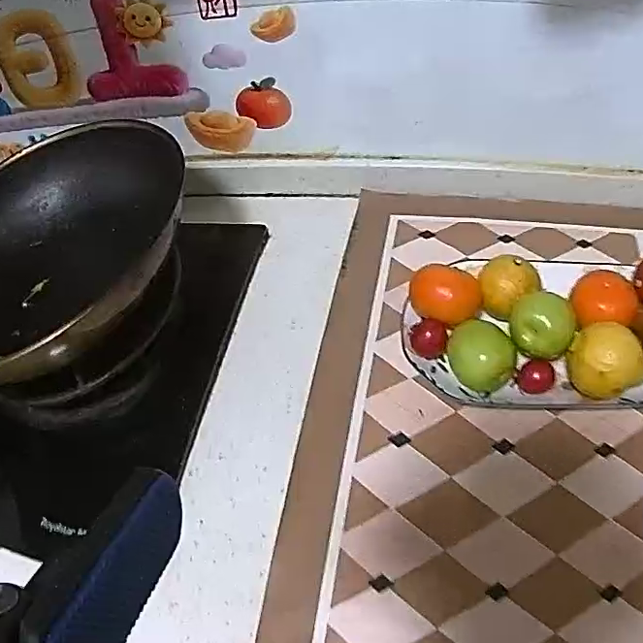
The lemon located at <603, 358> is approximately 64 millimeters in width.
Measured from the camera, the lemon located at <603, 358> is 443 millimeters away.
